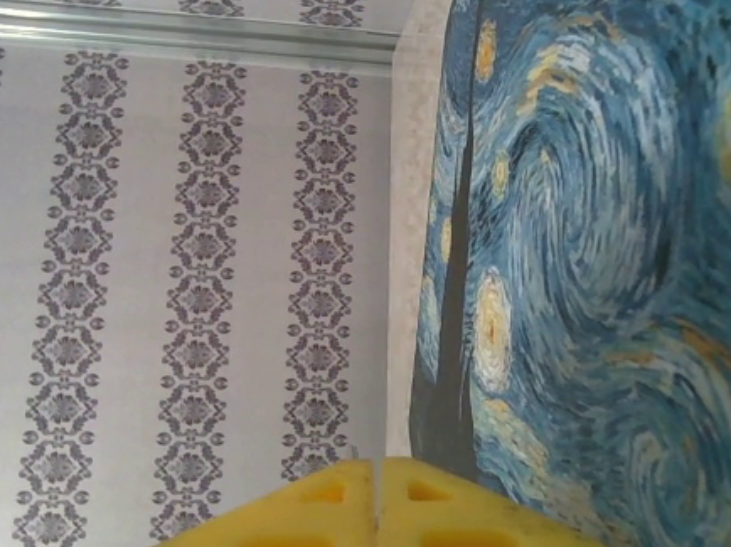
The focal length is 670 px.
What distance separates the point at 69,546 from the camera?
69.3 centimetres

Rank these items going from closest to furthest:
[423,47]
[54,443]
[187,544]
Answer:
[187,544], [423,47], [54,443]

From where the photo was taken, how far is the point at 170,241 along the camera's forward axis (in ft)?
2.436

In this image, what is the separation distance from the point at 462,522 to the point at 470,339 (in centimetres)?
6.3

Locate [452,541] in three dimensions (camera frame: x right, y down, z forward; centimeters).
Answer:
(0.9, 2.9, 7.2)

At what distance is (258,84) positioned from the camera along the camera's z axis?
77.6 centimetres

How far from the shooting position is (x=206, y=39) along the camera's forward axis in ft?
2.482

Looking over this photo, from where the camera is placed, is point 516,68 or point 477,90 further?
point 477,90

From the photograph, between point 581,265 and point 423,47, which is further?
point 423,47

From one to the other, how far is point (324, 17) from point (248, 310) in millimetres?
343

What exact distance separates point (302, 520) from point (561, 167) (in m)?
0.060

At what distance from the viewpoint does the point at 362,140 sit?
78.5 centimetres

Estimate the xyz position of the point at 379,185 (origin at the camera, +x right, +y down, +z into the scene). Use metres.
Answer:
(0.017, -0.104, 0.780)

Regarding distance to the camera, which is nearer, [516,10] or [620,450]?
[620,450]

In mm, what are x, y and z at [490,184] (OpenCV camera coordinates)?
(24, -17, 126)

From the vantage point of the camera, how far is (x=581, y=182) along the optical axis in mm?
90

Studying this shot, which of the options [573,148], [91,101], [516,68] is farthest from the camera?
[91,101]

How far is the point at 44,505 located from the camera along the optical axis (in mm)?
694

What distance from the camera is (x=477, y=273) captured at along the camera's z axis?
0.132 metres

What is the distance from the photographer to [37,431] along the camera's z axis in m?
0.701

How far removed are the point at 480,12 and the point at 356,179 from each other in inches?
25.39

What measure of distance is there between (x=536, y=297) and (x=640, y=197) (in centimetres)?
3.0

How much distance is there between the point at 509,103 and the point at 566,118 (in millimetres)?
25
